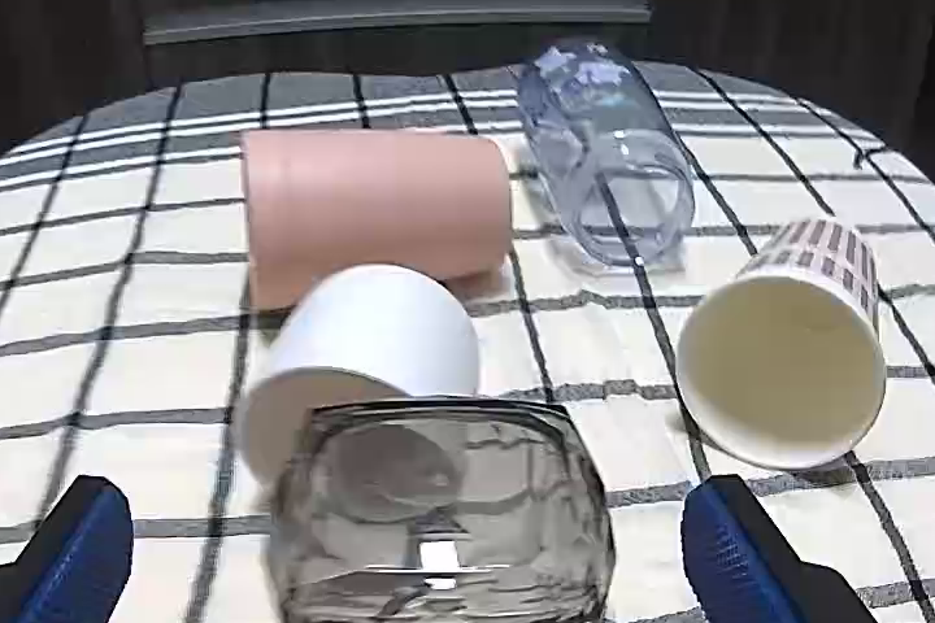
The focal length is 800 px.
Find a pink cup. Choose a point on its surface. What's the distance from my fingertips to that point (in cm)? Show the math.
Where the fingertips would meet: at (406, 480), depth ≈ 13.1 cm
Pink cup: at (333, 203), depth ≈ 29.8 cm
Forward = object depth - fingertip depth = 29.8 - 13.1 = 16.7 cm
Right of the fingertips ≈ -2.8 cm
Down from the fingertips ≈ -6.1 cm
Straight-line distance = sqrt(forward^2 + right^2 + down^2) = sqrt(16.7^2 + (-2.8)^2 + (-6.1)^2) = 18.0 cm
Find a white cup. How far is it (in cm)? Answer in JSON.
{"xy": [779, 361], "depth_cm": 24.3}
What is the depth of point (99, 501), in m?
0.100
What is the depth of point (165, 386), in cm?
29.6
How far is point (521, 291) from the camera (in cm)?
34.3
